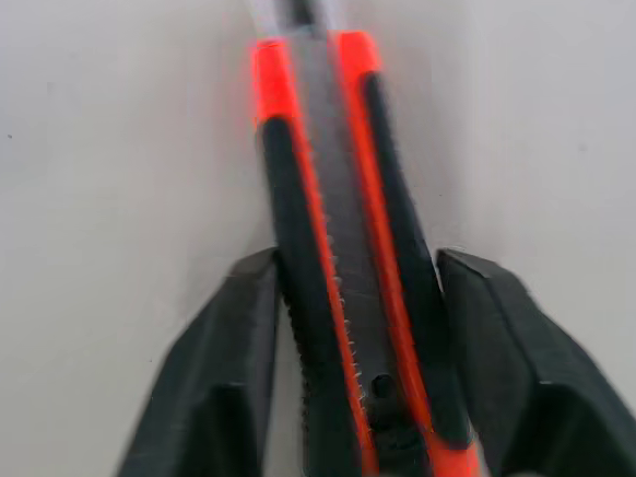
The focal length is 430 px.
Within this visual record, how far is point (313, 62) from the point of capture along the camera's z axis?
0.098 meters

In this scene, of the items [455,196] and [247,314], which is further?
[455,196]

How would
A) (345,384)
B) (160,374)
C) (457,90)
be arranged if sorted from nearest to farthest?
(160,374), (345,384), (457,90)

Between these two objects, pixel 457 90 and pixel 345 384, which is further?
pixel 457 90

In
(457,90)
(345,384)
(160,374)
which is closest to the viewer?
(160,374)

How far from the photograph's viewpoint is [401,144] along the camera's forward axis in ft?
0.342

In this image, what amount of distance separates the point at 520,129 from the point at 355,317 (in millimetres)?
68

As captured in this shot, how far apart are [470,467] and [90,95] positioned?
0.118 metres

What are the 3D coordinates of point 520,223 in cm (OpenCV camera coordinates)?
(5.2, -0.4, 10.9)

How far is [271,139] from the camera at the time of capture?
9.3cm

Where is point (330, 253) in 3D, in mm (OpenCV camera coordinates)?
(3, 3, 92)

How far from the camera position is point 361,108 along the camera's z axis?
9.4 centimetres

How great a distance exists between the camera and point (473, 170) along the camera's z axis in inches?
4.26

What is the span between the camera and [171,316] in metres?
0.098

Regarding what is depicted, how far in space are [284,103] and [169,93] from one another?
0.028m

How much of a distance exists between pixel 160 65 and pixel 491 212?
0.088 meters

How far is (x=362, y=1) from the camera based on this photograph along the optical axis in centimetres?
10.5

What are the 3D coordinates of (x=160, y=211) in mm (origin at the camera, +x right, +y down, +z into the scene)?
(-36, -6, 100)

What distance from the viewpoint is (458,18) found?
4.39 inches

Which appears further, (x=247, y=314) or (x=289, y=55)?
(x=289, y=55)

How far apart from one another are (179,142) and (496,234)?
80 millimetres

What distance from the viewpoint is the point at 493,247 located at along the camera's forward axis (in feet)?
0.348

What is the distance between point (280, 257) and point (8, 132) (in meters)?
0.071
